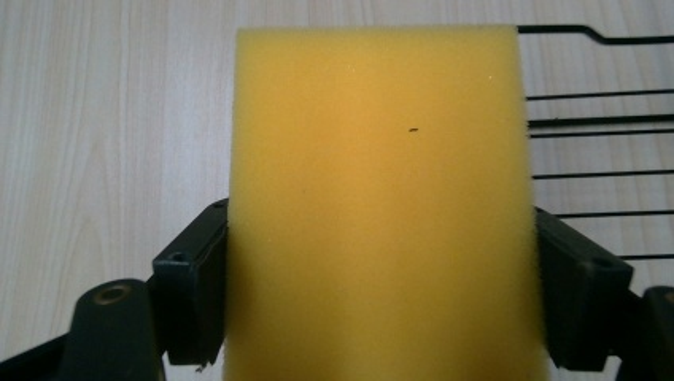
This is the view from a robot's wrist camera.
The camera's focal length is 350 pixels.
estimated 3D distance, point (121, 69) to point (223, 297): 18 cm
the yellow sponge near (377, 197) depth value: 8 cm
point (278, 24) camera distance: 20 cm
